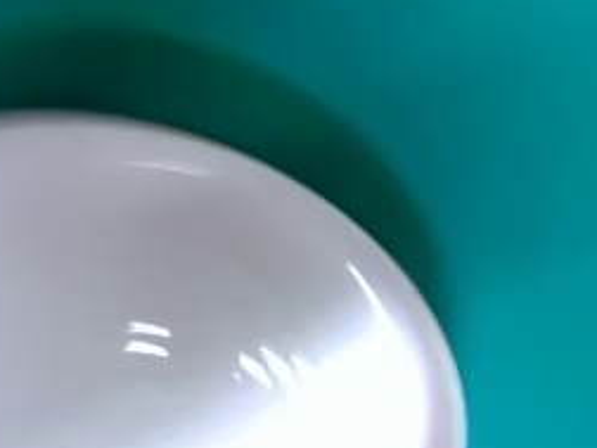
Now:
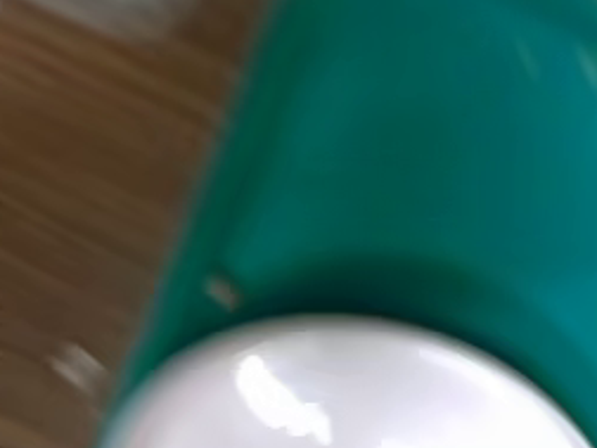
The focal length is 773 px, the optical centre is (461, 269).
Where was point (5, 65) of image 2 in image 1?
out of view
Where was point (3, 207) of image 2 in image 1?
out of view
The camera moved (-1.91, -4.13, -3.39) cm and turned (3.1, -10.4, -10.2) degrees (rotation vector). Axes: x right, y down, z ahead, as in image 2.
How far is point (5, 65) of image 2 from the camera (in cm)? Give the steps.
Same point in image 1: out of view, so can't triangulate
Estimated depth ~ 23.8 cm
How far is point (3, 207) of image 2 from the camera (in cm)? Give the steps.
Same point in image 1: out of view, so can't triangulate
Estimated depth ~ 25.6 cm
